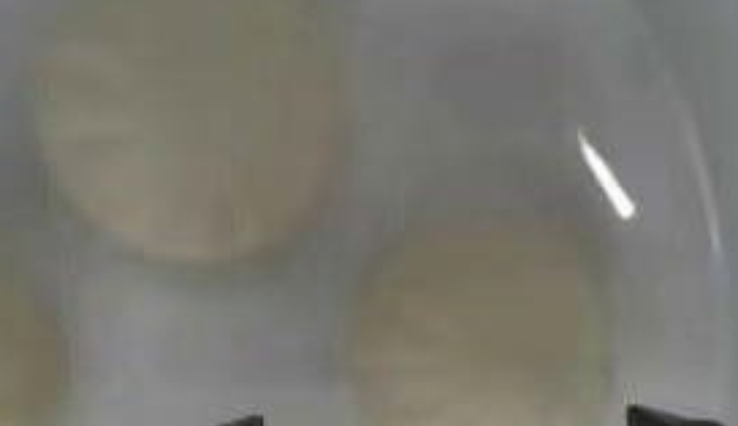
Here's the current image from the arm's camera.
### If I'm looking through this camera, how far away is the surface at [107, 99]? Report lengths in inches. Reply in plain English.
Roughly 9.5 inches from the viewpoint.

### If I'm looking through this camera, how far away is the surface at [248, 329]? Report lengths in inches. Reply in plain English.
Around 9.9 inches.

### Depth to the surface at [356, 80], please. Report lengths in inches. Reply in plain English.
10.1 inches, roughly.

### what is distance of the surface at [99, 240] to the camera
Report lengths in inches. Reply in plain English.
I'd say 9.5 inches.

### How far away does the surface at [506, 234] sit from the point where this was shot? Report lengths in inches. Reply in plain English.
Its depth is about 10.6 inches.

